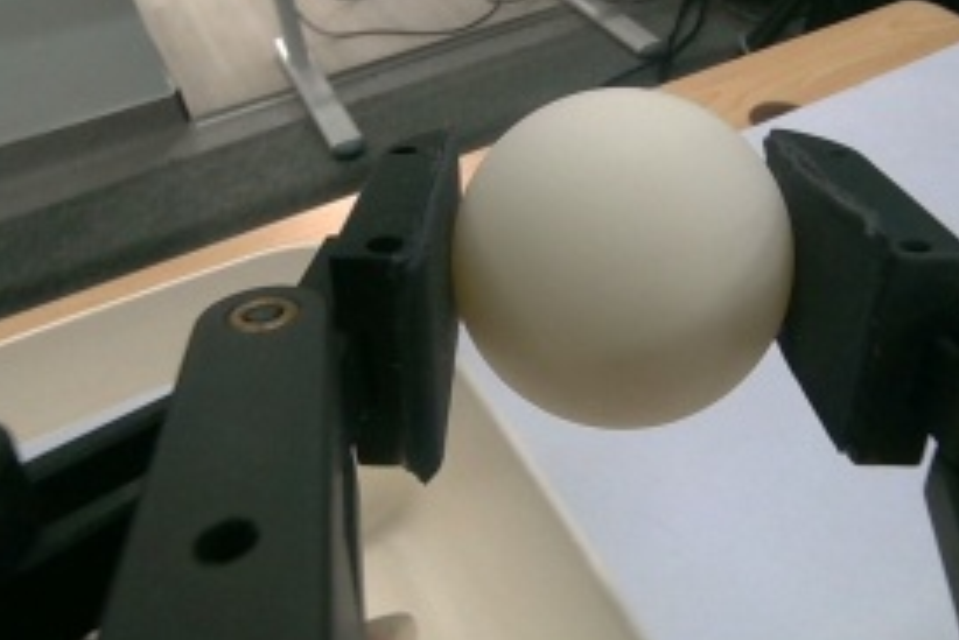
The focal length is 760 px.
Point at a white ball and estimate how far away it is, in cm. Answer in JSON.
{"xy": [621, 257], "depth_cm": 9.6}
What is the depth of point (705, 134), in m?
0.107
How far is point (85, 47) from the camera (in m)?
1.617
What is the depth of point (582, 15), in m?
2.126
